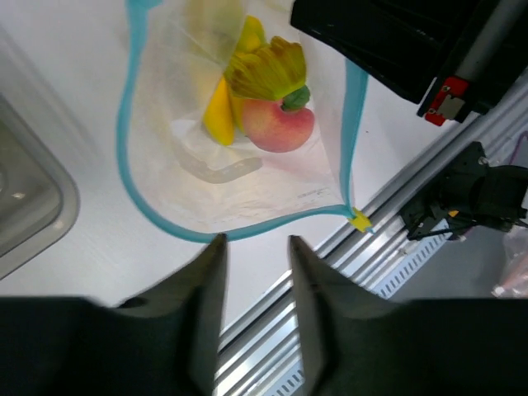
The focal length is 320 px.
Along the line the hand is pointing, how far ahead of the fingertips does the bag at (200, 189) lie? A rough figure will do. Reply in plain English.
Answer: Close to 185 mm.
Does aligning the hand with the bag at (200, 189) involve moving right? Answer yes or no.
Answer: No
